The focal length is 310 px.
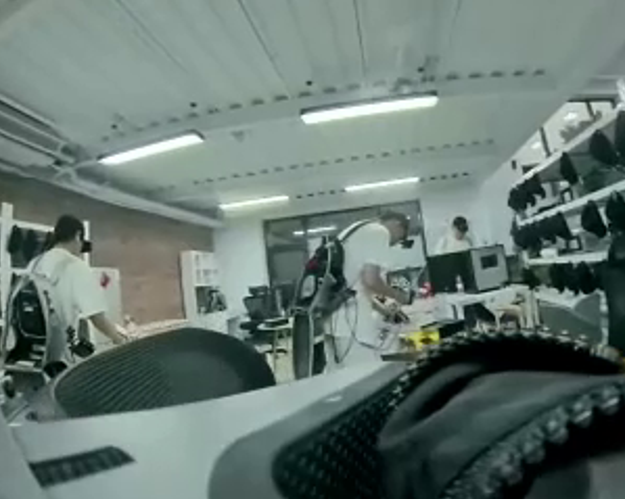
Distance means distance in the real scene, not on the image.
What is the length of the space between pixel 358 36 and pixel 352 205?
134.76 inches

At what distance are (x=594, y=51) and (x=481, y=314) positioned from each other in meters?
2.783

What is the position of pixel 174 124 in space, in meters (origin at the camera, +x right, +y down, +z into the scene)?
(-1.551, -1.290, 3.349)

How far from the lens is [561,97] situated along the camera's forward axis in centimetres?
241.0

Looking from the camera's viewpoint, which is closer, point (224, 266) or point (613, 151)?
point (613, 151)

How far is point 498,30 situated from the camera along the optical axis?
1.847 metres

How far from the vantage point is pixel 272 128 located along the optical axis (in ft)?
11.947

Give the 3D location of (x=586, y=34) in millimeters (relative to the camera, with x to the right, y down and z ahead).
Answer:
(2224, -1857, 1620)

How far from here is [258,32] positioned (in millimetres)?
2075

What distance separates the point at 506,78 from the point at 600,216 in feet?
6.030

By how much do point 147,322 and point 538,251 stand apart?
5.591m

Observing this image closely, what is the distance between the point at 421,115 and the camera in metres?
3.388

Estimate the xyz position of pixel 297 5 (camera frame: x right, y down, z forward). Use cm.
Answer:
(-20.1, -160.3, 180.5)

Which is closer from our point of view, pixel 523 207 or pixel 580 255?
pixel 580 255

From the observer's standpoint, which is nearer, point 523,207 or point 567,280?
point 567,280

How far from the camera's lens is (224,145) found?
13.146ft

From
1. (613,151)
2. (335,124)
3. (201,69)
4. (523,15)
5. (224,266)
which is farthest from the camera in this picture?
(224,266)

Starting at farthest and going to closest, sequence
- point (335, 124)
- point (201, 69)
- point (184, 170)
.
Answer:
point (184, 170) > point (335, 124) > point (201, 69)

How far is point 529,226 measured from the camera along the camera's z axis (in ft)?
8.422

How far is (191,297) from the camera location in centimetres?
581.2

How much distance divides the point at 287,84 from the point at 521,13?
2132mm

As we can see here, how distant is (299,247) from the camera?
5594 millimetres

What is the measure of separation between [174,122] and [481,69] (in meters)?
3.257
